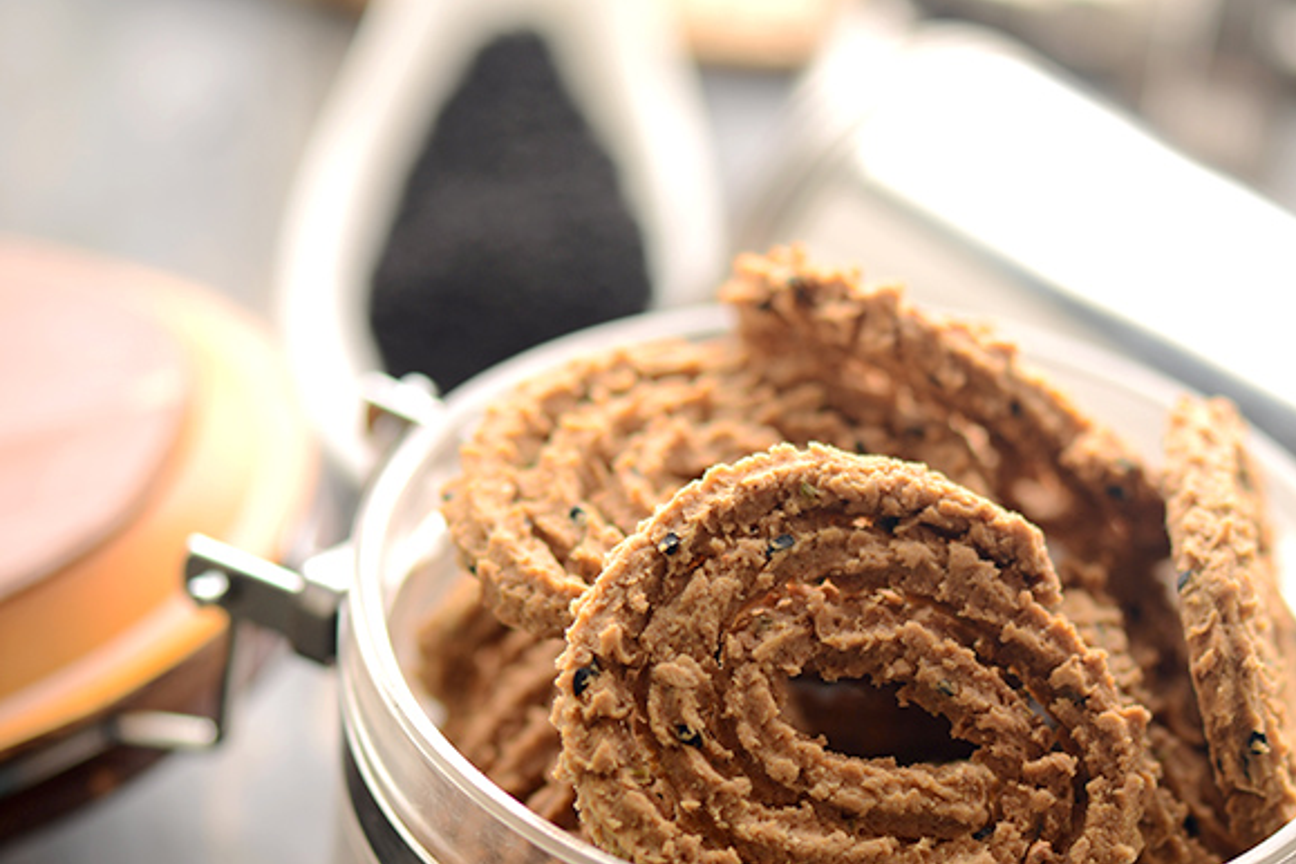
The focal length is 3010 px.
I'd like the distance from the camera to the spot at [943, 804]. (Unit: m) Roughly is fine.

0.29m

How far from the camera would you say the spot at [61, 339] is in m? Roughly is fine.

0.40m

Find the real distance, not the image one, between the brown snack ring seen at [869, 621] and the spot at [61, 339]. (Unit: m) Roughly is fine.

0.15m

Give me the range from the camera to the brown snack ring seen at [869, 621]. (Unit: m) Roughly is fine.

0.30m

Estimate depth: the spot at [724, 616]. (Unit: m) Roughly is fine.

0.29m

